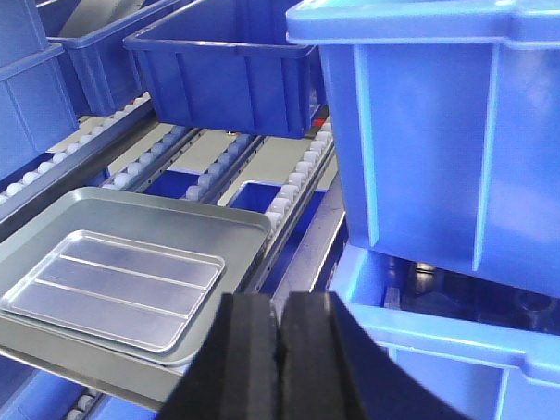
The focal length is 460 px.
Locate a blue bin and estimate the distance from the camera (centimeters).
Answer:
(441,131), 25.4 centimeters

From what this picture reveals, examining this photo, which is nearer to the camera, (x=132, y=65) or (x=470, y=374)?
(x=470, y=374)

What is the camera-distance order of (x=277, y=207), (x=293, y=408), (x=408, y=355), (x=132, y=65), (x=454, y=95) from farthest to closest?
(x=132, y=65), (x=277, y=207), (x=408, y=355), (x=454, y=95), (x=293, y=408)

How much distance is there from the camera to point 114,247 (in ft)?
1.99

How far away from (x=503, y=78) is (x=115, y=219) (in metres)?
0.56

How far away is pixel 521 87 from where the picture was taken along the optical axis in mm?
219

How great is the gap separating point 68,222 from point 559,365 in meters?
0.62

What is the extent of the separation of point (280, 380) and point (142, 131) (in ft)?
2.92

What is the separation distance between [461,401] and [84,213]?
0.57 metres

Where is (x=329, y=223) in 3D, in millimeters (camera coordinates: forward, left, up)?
(516, -55, -15)

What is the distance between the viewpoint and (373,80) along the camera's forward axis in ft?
0.83

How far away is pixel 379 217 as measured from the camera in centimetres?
31.4

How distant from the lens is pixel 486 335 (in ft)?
0.87

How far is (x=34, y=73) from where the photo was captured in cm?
75.8

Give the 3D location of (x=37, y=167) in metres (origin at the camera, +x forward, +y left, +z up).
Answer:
(0.796, 0.423, 0.074)

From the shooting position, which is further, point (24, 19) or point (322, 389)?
point (24, 19)

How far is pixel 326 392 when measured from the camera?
0.261ft

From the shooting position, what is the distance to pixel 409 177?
282 mm
